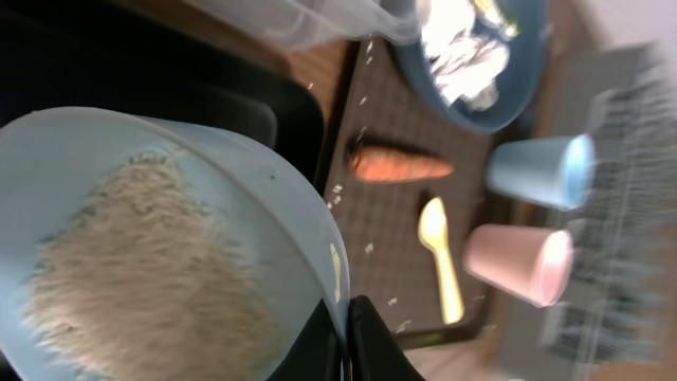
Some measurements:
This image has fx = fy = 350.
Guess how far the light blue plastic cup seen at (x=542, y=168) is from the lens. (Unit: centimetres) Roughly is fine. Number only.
34
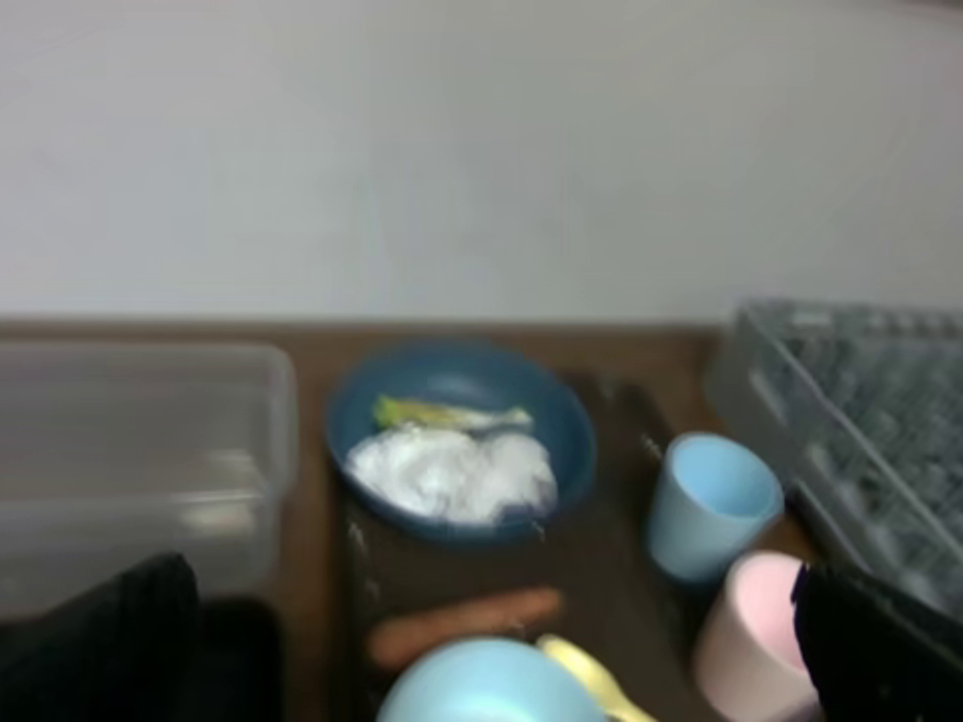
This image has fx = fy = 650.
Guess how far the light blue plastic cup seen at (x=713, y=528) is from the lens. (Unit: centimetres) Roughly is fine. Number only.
42
